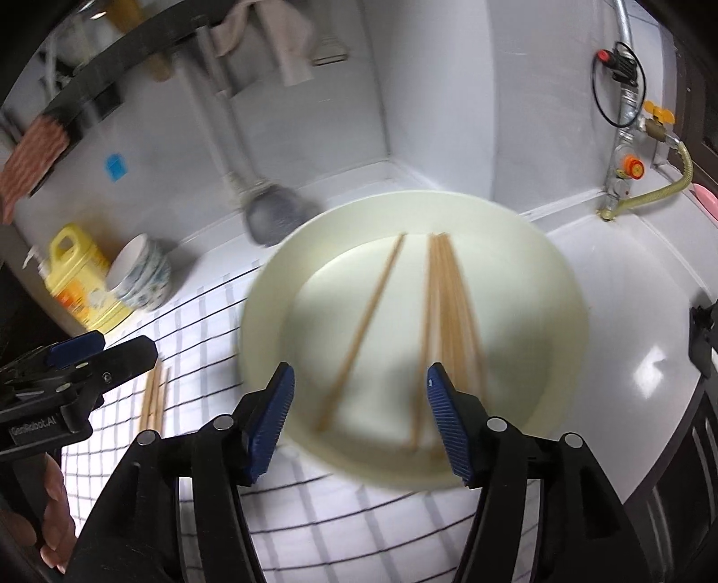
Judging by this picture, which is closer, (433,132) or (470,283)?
(470,283)

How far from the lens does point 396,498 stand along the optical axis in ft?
0.58

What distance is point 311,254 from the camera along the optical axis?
29.8 centimetres

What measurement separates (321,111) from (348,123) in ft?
0.17

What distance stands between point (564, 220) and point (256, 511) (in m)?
0.52

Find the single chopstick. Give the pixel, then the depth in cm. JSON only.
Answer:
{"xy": [361, 332], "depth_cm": 25.4}

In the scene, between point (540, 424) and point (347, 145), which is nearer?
point (540, 424)

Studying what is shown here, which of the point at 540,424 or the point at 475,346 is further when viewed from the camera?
the point at 475,346

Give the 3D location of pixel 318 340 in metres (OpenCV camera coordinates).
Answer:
(-0.039, 0.032, 0.257)

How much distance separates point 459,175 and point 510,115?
0.11 m

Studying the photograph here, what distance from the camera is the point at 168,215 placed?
376 mm

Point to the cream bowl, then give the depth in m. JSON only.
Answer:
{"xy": [557, 287], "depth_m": 0.203}

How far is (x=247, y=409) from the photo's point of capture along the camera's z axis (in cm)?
8.4

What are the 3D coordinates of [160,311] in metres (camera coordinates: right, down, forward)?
(-0.310, 0.010, 0.348)

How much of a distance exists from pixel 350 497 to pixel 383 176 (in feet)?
1.61

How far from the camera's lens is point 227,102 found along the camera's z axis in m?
0.25

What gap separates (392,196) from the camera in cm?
29.2

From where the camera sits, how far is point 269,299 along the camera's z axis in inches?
10.14

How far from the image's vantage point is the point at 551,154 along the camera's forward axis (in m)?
0.24
